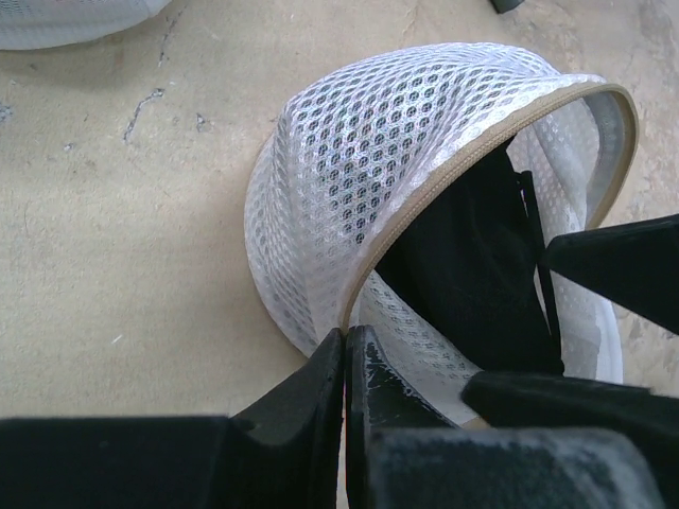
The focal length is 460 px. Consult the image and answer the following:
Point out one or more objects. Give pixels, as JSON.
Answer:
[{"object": "white mesh laundry bag", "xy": [366, 171]}]

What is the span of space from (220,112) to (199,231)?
5.7 cm

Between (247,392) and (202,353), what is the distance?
2.7cm

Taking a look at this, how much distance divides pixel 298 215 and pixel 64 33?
0.346ft

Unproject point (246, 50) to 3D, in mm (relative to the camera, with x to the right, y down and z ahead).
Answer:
(-45, -100, 227)

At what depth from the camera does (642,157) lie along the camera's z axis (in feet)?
1.335

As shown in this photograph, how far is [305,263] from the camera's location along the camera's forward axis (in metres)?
0.154

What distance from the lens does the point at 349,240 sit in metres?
0.140

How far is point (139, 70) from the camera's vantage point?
0.202 metres

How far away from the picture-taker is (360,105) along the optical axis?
140 millimetres

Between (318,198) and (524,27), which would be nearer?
(318,198)

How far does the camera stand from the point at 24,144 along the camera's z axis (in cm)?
17.9

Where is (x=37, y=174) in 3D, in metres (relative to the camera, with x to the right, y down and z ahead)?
(-0.112, -0.030, 0.179)

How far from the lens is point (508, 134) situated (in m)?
0.118

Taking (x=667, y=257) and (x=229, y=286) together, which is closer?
(x=667, y=257)

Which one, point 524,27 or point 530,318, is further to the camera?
point 524,27

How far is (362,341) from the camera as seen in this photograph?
5.11 inches

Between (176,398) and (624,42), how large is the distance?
0.486 metres
